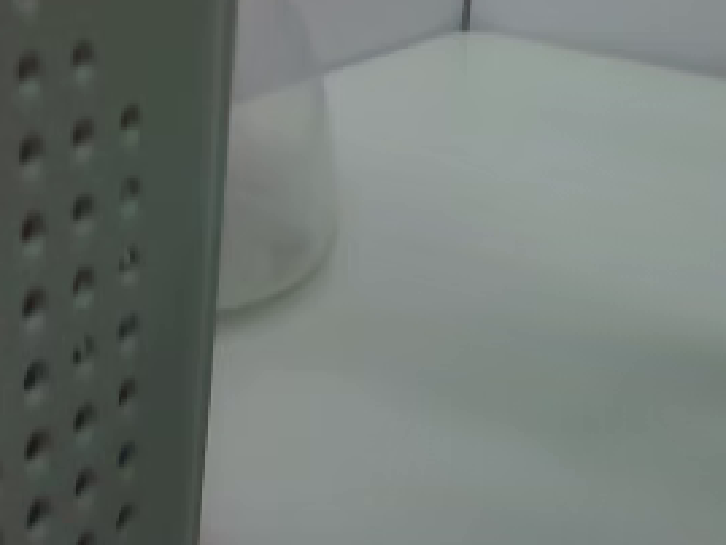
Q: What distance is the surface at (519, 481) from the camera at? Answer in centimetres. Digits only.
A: 39.4
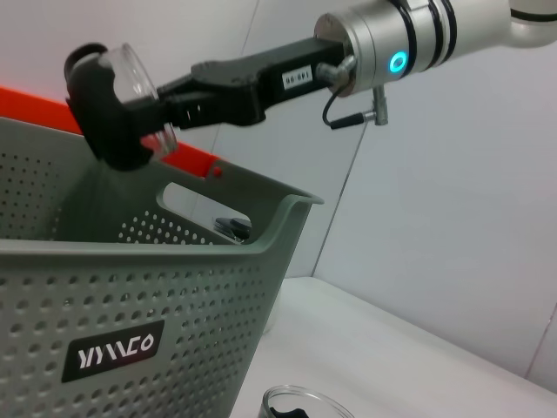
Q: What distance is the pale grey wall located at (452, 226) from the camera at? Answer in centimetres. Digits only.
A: 89.3
